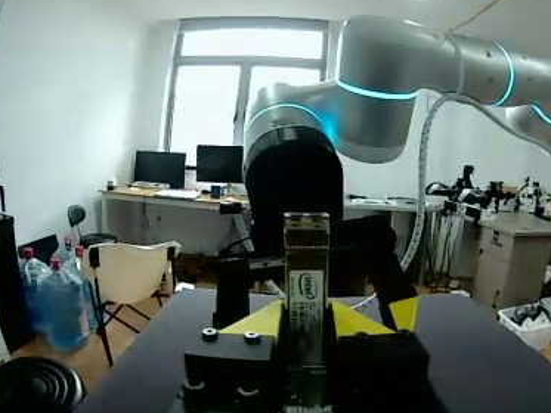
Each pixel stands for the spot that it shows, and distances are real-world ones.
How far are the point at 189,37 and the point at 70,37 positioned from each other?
5.019ft

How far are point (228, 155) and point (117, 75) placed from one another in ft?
4.55

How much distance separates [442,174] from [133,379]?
3061 mm

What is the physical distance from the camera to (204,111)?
3.14m

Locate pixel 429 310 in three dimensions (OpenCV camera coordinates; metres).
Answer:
(0.323, 0.230, 0.583)

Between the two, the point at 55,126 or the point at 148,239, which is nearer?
the point at 55,126

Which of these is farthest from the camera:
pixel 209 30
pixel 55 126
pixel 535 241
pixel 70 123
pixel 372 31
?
pixel 209 30

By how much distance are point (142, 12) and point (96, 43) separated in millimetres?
820

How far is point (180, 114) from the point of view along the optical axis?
3.17 meters

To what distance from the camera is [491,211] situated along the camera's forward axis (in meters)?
1.83

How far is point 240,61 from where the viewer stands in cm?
301.6

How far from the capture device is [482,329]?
472 millimetres

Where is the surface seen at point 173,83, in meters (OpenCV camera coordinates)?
(-1.149, -1.332, 3.108)

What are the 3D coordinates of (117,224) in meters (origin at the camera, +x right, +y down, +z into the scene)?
(-1.565, 0.200, 2.790)

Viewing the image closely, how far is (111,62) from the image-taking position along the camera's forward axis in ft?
7.85

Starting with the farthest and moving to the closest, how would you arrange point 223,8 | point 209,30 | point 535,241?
point 209,30 > point 223,8 > point 535,241

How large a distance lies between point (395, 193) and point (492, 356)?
260.5 cm

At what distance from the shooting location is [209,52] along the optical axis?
9.954 ft

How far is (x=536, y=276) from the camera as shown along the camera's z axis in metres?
1.48

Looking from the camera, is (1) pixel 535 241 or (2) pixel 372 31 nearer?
(2) pixel 372 31

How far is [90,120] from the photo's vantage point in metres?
2.30

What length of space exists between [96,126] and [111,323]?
5.547ft

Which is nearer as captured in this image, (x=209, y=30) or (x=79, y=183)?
(x=79, y=183)
